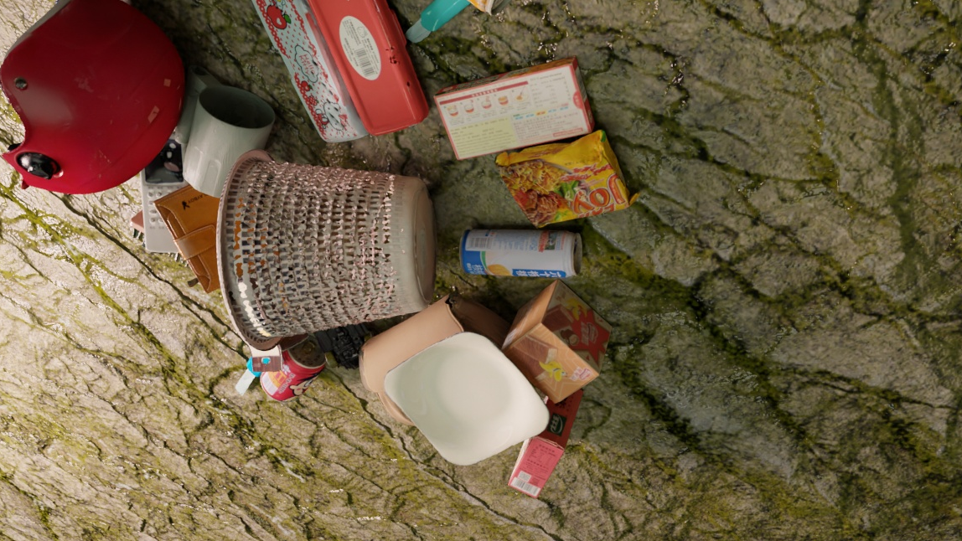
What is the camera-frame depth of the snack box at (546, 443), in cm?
98.3
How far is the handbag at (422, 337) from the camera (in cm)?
97.9
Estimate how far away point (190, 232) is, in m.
0.935
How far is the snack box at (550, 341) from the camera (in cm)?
91.3
